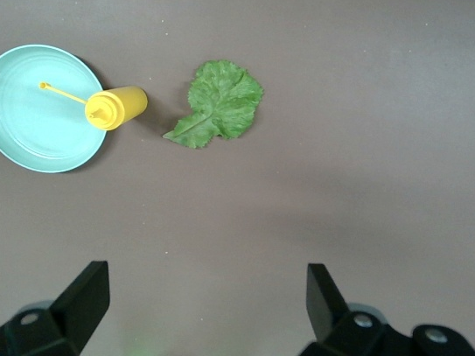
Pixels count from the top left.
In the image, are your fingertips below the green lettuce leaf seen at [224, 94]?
yes

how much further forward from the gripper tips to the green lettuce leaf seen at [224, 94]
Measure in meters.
0.387

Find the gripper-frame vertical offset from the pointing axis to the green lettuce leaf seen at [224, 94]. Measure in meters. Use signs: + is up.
0.100

